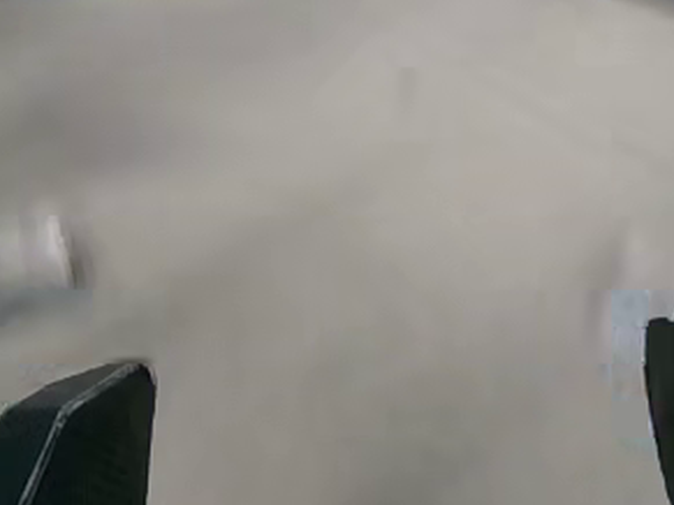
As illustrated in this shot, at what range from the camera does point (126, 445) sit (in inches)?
3.54

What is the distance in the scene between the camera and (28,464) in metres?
0.07

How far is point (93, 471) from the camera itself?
3.10 inches

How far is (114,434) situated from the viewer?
87 millimetres

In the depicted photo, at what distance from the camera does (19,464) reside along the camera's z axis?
0.07 meters
